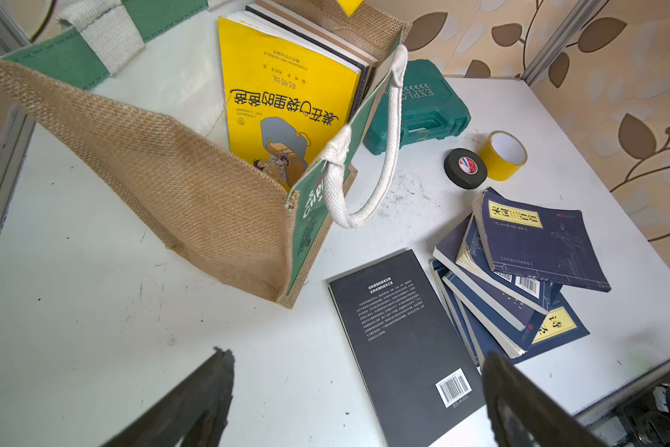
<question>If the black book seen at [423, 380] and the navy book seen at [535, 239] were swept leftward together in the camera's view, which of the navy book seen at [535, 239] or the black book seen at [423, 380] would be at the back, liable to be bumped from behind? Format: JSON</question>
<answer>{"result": "the navy book"}</answer>
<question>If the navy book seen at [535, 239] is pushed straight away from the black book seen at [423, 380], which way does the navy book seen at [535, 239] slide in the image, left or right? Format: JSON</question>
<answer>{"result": "right"}</answer>
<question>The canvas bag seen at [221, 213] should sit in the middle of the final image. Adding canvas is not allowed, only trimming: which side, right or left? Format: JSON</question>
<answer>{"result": "right"}</answer>
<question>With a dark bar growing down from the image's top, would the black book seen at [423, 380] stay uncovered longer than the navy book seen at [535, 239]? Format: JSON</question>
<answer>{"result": "yes"}</answer>
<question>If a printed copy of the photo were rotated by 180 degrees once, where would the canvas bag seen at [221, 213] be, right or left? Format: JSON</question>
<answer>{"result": "right"}</answer>
